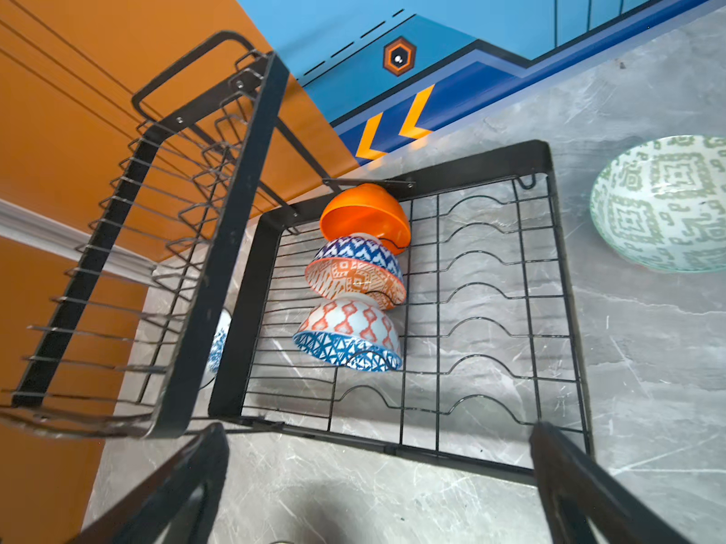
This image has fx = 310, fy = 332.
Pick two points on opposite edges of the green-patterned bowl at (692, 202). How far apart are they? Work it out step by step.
Physical size: about 10.8 cm
Edges: (691, 135), (691, 271)
Size in pixels = 271 - 135 = 136 px
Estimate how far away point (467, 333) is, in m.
0.337
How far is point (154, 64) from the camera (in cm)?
38.9
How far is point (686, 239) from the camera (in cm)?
26.9
